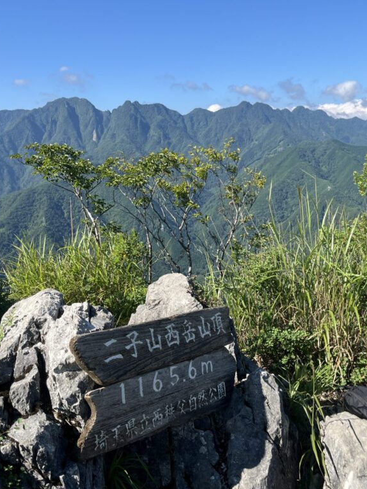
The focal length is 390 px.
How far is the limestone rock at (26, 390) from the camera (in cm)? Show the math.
Endpoints: (33, 365), (32, 412)
Real span ≈ 36.0 cm
Span in pixels = √((33 − 32)² + (412 − 365)²) = 47 px
Depth = focal length × real span ÷ span in pixels = 390 × 36.0 ÷ 47 = 298.7 cm
